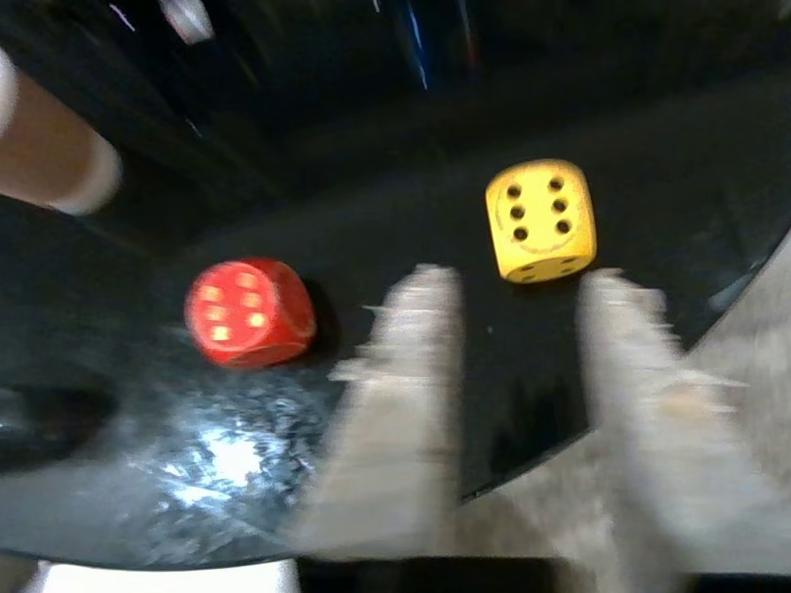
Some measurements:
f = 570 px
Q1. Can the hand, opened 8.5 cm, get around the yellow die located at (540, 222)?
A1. yes

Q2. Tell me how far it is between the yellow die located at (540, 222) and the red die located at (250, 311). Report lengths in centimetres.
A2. 16.1 cm

